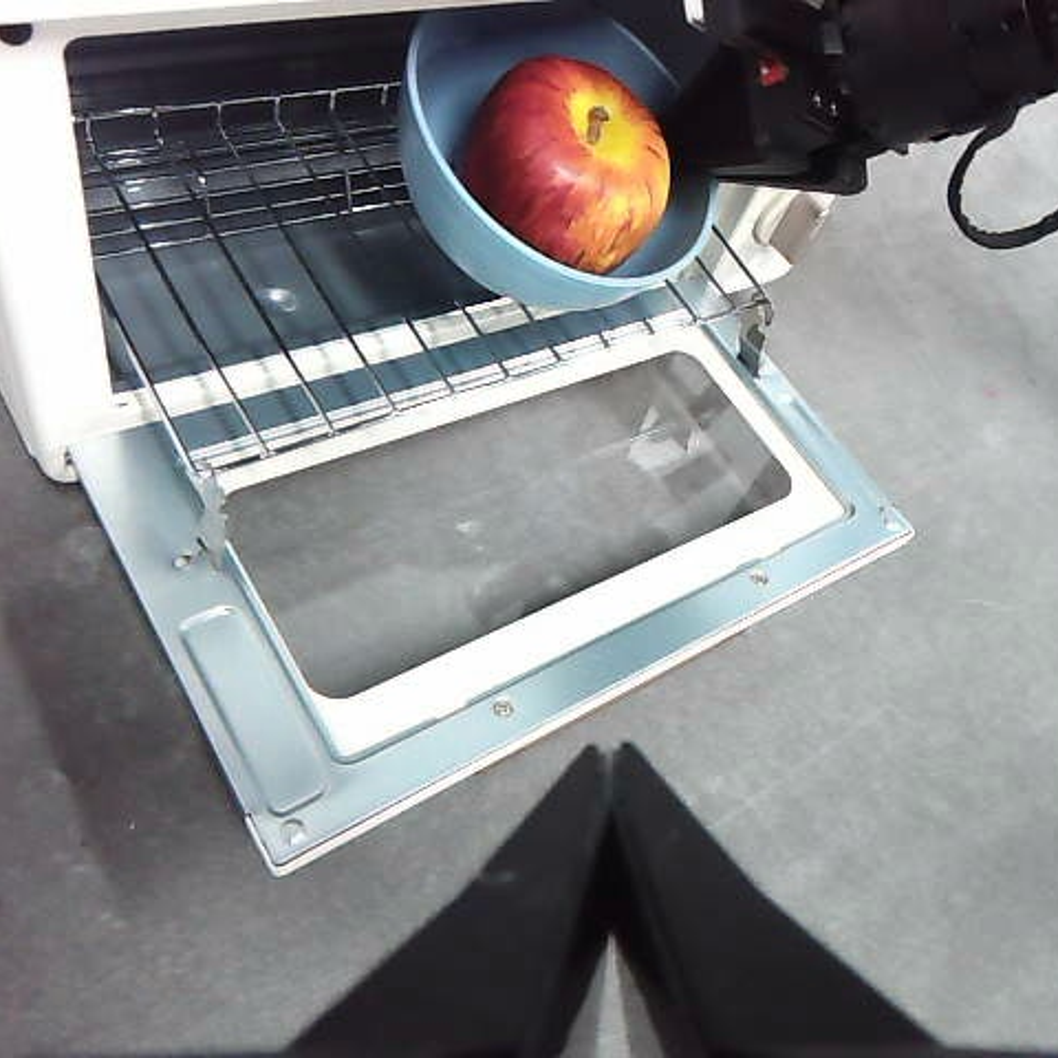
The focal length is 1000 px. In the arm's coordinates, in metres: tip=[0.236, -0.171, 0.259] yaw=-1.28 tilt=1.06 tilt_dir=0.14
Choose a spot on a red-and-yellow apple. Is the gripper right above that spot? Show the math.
Red-and-yellow apple: at (567, 164)
Where the gripper would land: below the picture
Gap right in the picture ≈ 0.003 m
Gap up in the picture ≈ 0.259 m
Picture right, in the arm's axes = (cos(yaw), sin(yaw)) = (cos(-1.28), sin(-1.28)) = (0.287, -0.958)
Picture up, in the arm's axes = (-sin(yaw), cos(yaw)) = (0.958, 0.287)
Move = gap right × picture right + gap up × picture up = 0.003 × (0.287, -0.958) + 0.259 × (0.958, 0.287) = (0.249, 0.071) m
Goal = tip + move = (0.236, -0.171) + (0.249, 0.071) = (0.485, -0.100) m
Length of the move = √(0.249² + 0.071²) = 0.259 m
Lined up (within 0.02 m)? 0.259 ≥ 0.02, so no
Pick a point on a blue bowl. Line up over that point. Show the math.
Blue bowl: at (441, 100)
Where the gripper would land: below the picture
Gap right in the picture ≈ -0.042 m
Gap up in the picture ≈ 0.288 m
Picture right, in the arm's axes = (cos(yaw), sin(yaw)) = (cos(-1.28), sin(-1.28)) = (0.287, -0.958)
Picture up, in the arm's axes = (-sin(yaw), cos(yaw)) = (0.958, 0.287)
Move = gap right × picture right + gap up × picture up = -0.042 × (0.287, -0.958) + 0.288 × (0.958, 0.287) = (0.264, 0.123) m
Goal = tip + move = (0.236, -0.171) + (0.264, 0.123) = (0.500, -0.048) m
Length of the move = √(0.264² + 0.123²) = 0.291 m
Lined up to begin with (within 0.02 m)? 0.291 ≥ 0.02, so no
